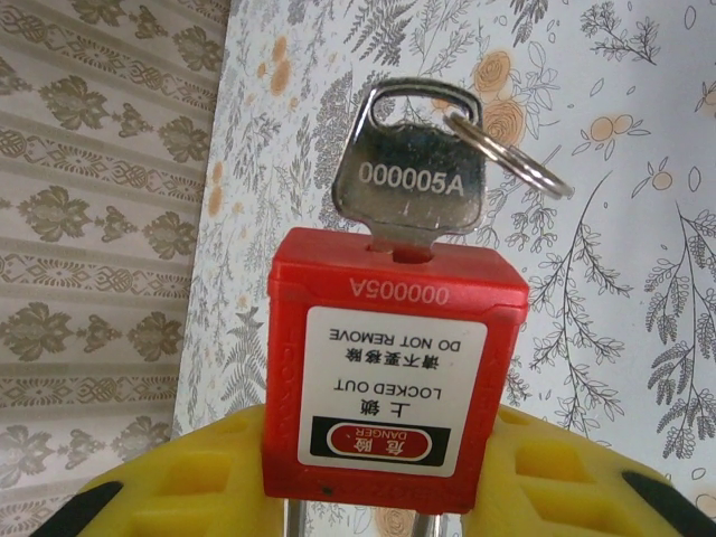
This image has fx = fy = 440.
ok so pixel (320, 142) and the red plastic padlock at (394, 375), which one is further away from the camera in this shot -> pixel (320, 142)
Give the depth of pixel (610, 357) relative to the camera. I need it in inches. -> 8.2 in
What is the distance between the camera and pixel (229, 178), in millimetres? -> 549 mm
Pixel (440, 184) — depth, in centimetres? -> 6.5 cm
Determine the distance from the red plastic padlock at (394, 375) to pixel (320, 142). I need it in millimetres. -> 375 mm
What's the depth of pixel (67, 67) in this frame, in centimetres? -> 53.3 cm
